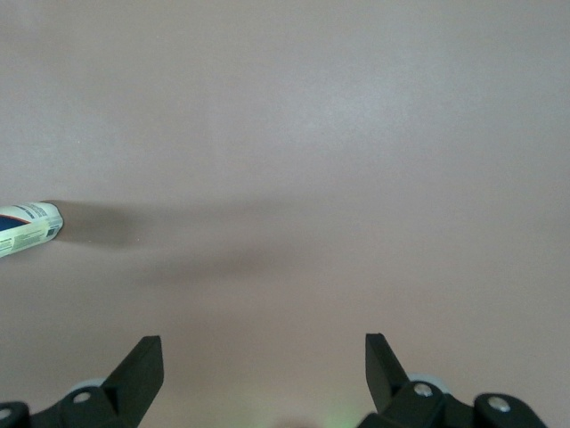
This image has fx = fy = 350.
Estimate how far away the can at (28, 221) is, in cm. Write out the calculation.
Actual size ≈ 7.2 cm
Opposite edges: (25, 203), (32, 246)
Size in pixels = √((32 − 25)² + (246 − 203)²) = 44 px
Depth = focal length × actual size / size in pixels = 350 × 7.2 / 44 = 57.3 cm
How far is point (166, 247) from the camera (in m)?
0.630
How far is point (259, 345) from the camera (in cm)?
66.0
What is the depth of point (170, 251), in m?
0.631
